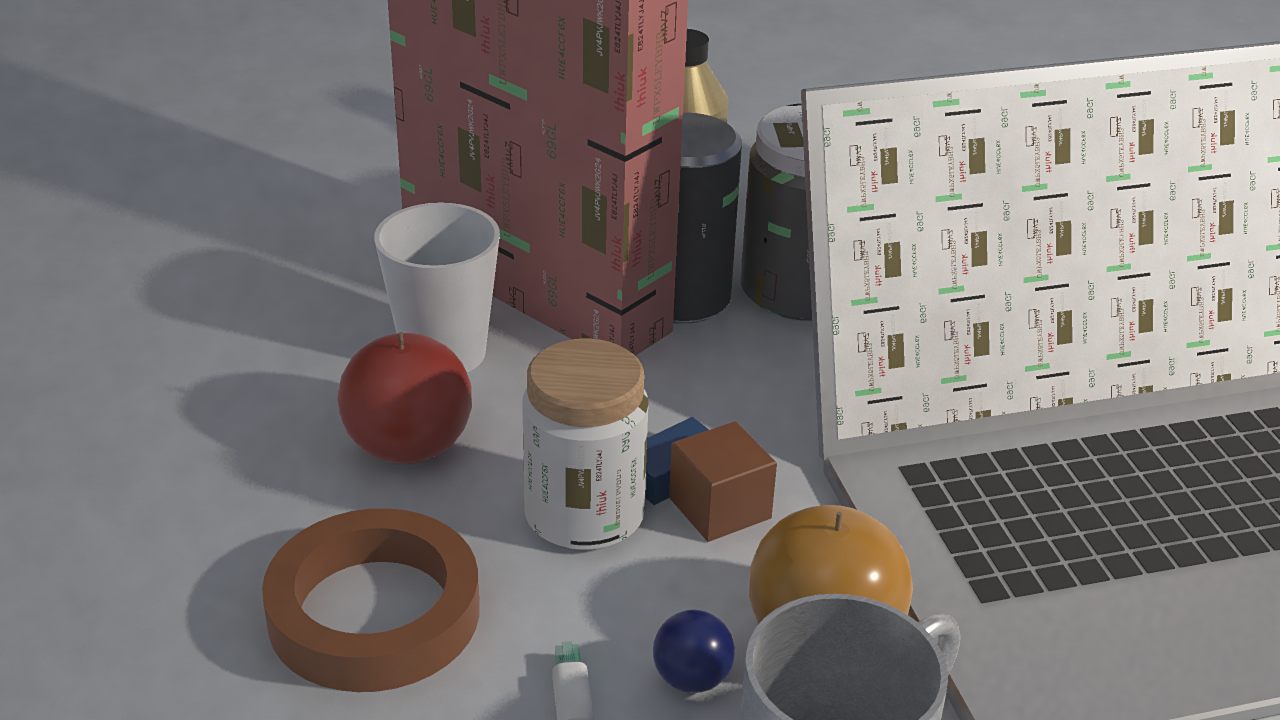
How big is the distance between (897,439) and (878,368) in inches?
1.77

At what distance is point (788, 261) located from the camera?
1.02 meters

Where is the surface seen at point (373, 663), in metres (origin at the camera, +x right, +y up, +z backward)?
(-0.127, -0.145, -0.772)

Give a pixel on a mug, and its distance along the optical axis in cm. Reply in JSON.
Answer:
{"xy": [847, 662], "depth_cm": 74.9}

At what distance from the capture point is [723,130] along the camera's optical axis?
1001 mm

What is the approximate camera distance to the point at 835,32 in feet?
4.63

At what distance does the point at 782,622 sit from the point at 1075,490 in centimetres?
25.5

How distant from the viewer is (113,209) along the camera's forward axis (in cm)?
114.0

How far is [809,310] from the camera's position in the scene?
3.408 feet

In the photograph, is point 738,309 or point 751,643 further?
point 738,309

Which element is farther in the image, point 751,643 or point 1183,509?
point 1183,509

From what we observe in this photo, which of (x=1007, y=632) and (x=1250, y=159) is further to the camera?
(x=1250, y=159)

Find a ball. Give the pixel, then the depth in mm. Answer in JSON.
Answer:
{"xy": [693, 651], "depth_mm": 764}

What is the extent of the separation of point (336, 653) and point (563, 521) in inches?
5.62

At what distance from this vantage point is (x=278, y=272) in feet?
3.54

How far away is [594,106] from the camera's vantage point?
3.005ft

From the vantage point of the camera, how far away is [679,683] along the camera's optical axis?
770 mm

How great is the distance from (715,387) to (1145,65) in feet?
1.02

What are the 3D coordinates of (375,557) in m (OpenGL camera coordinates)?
(-0.140, -0.105, -0.855)
